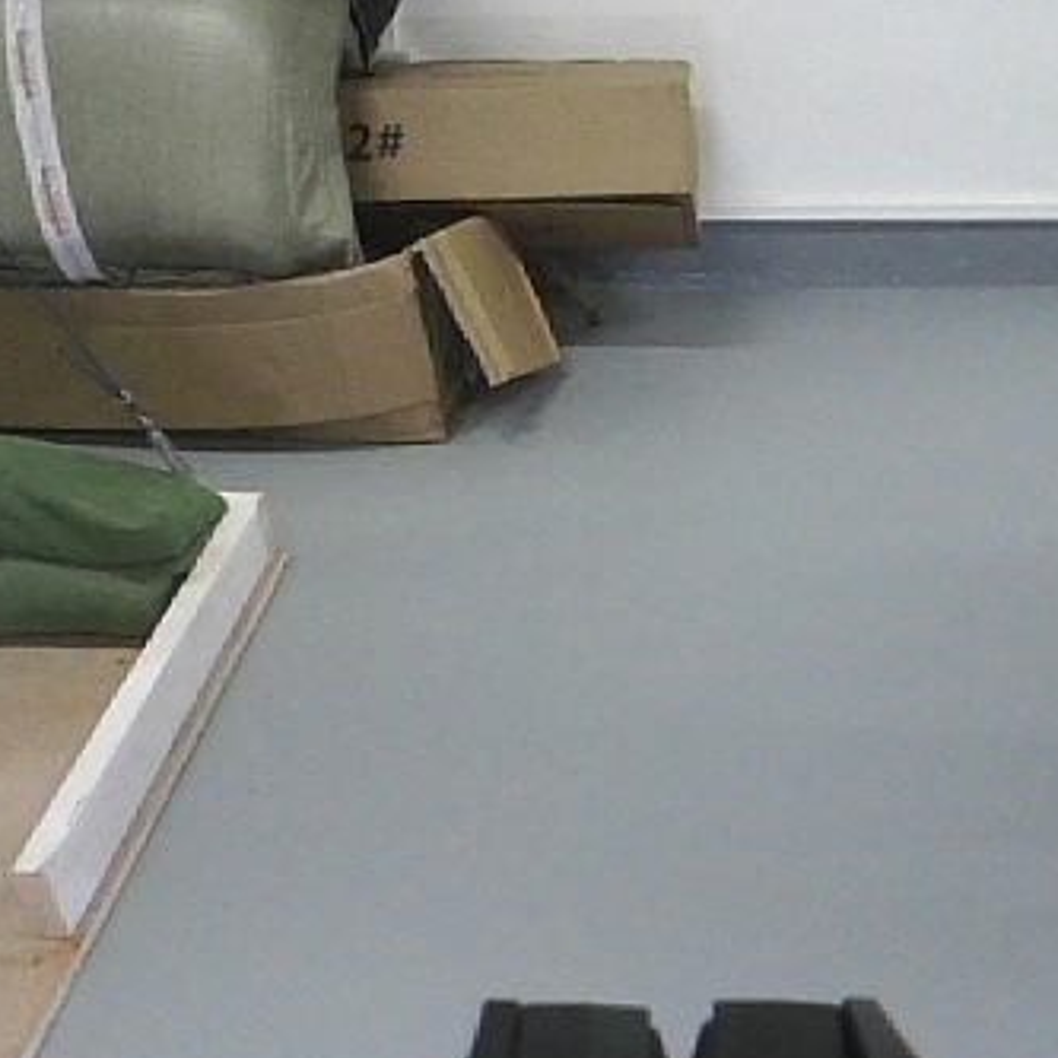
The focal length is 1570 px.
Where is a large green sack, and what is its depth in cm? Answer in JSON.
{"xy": [204, 160], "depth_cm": 193.5}
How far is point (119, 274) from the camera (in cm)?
200.6
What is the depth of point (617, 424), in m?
2.220
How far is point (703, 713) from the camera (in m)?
1.659
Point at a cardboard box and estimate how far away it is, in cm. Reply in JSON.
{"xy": [570, 154], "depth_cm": 219.9}
